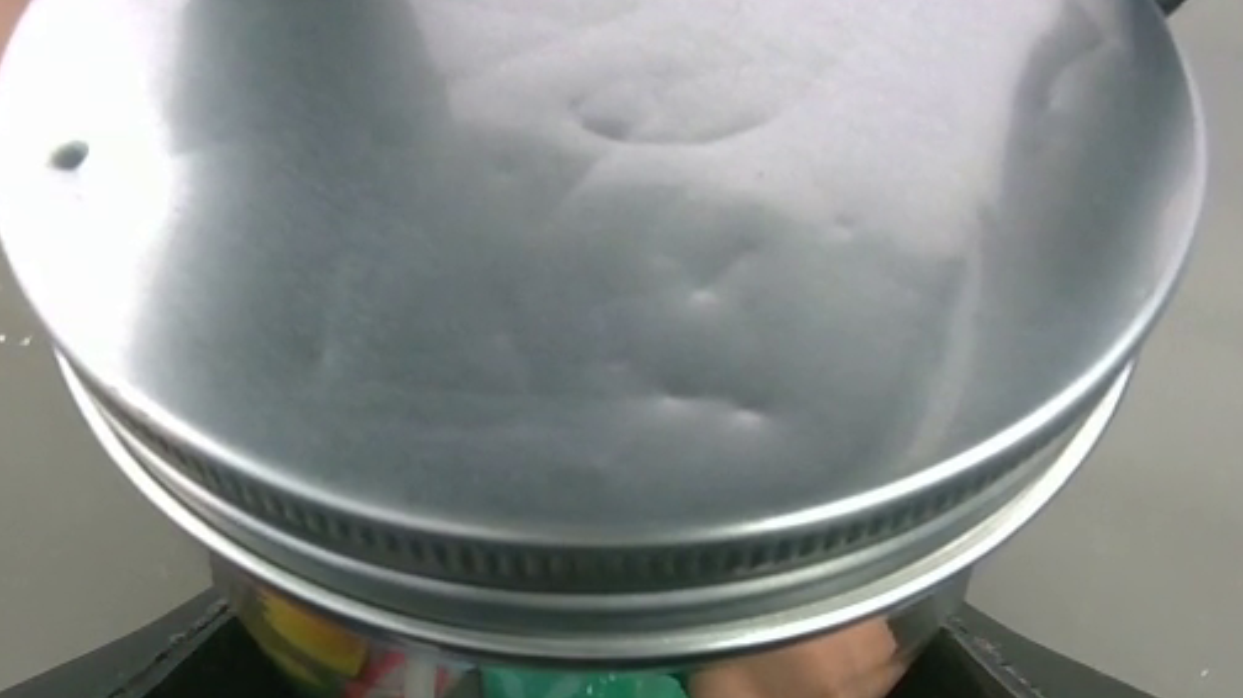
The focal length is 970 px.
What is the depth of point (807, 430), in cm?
6.1
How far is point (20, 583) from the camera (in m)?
0.14
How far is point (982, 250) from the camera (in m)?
0.07
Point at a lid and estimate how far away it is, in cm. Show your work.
Position in the image: (580, 260)
Edges: (11, 261), (1182, 261)
Apparent size = 1182 - 11 = 1171 px
True size ~ 7.9 cm
Distance = focal length * true size / apparent size = 970 * 7.9 / 1171 = 6.5 cm
